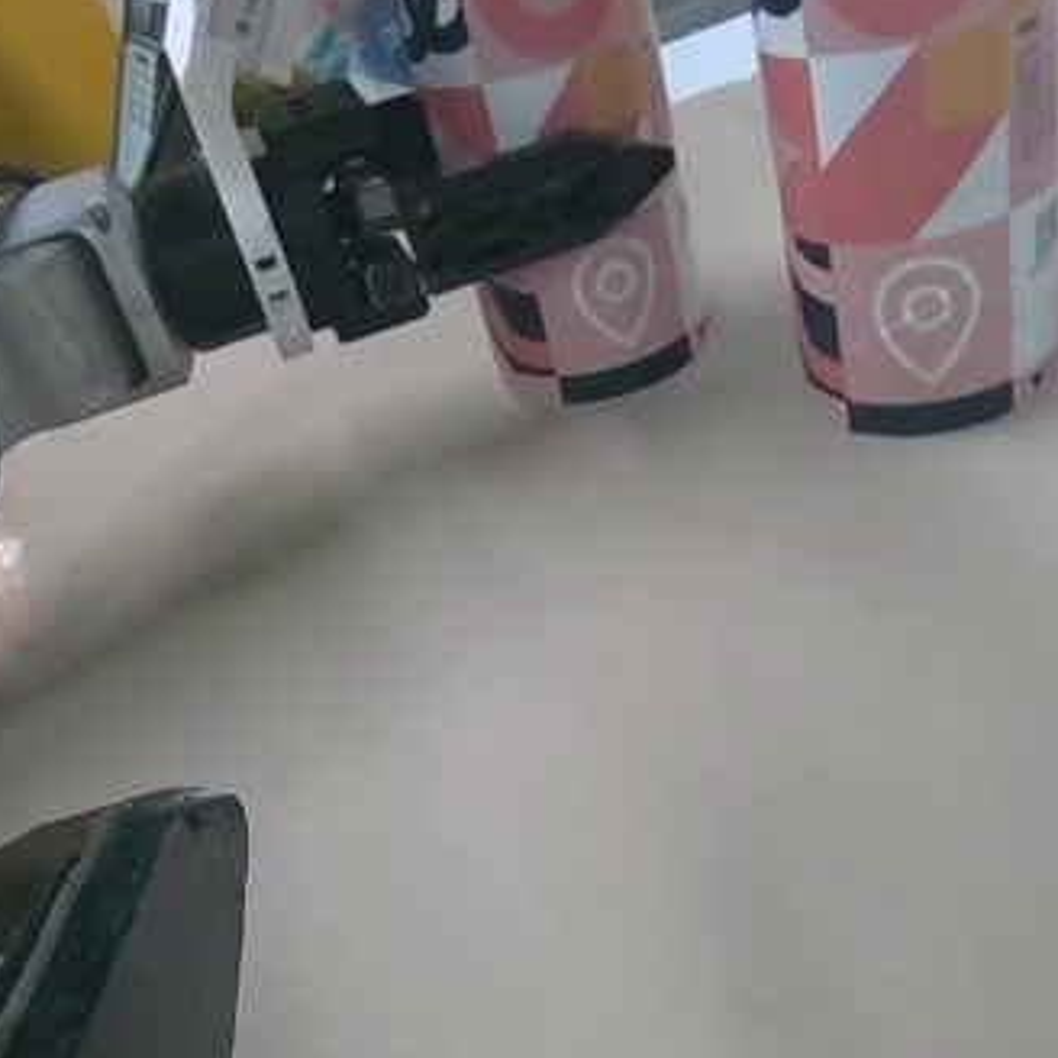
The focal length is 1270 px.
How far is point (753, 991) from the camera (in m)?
0.202
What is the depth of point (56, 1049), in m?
0.062
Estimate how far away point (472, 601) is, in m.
0.306
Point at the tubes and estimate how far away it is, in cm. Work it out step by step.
Position in the image: (901, 185)
Opposite edges: (778, 182), (1056, 182)
Size in the image = 1056 - 778 = 278 px
Real size ≈ 6.0 cm
Distance from the camera = focal length · real size / size in the image = 1270 · 6.0 / 278 = 27.4 cm
